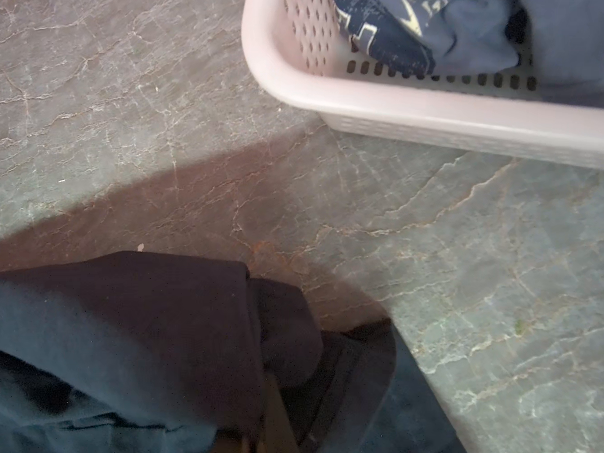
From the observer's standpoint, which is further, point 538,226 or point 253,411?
point 538,226

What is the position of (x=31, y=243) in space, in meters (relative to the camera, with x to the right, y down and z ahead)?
(-0.235, 0.014, 0.227)

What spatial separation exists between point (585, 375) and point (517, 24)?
0.192 metres

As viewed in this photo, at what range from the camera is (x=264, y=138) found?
0.763ft

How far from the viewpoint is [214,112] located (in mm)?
237

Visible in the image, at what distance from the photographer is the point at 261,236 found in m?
0.222

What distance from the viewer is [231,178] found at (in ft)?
0.753

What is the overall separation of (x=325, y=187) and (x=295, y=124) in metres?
0.052

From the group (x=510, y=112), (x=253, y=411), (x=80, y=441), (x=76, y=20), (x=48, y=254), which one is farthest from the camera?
(x=76, y=20)

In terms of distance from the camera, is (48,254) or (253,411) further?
(48,254)

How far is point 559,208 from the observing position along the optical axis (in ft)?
0.721

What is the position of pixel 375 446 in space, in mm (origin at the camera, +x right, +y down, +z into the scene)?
(41, 121, 196)

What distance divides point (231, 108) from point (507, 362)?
243 millimetres

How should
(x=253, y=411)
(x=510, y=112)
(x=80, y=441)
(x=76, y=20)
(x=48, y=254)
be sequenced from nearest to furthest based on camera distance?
(x=253, y=411) < (x=510, y=112) < (x=80, y=441) < (x=48, y=254) < (x=76, y=20)

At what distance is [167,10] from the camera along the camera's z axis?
25.3 centimetres

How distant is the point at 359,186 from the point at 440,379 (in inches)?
4.85

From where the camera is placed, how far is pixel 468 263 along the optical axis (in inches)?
8.52

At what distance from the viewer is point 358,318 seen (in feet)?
0.700

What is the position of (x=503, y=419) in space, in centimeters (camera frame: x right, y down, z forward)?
(11.3, 10.4, 20.4)

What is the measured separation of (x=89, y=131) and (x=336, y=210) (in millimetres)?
224

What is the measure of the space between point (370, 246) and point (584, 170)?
13.5cm

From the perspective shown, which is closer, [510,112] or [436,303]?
[510,112]

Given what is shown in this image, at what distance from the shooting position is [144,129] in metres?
0.238
